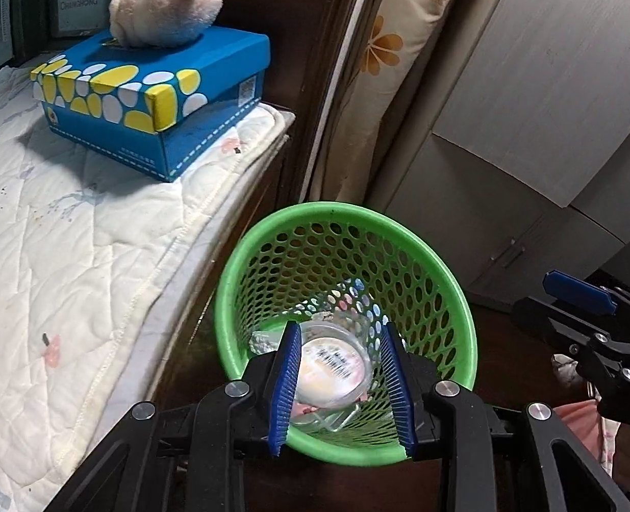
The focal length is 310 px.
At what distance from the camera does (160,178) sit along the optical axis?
23.1cm

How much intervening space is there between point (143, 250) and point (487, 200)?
0.658 meters

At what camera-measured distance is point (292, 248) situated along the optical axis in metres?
0.363

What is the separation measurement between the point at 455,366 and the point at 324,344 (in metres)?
0.211

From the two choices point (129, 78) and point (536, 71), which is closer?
point (129, 78)

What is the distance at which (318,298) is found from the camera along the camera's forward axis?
47.3cm

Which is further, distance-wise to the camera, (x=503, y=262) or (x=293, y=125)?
(x=503, y=262)

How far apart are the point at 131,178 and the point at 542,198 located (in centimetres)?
73.7

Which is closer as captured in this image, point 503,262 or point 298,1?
point 298,1

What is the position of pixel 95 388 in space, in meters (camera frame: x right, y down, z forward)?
(-0.133, 0.078, 0.142)

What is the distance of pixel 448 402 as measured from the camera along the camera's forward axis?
0.228 ft

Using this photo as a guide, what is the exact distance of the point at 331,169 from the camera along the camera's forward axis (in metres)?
0.818

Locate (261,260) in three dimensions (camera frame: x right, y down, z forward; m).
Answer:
(-0.058, 0.005, 0.337)

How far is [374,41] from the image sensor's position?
0.491 m

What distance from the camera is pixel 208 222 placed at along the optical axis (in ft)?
0.747

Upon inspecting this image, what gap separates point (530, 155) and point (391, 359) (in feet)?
1.930

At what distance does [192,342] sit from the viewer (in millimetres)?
247
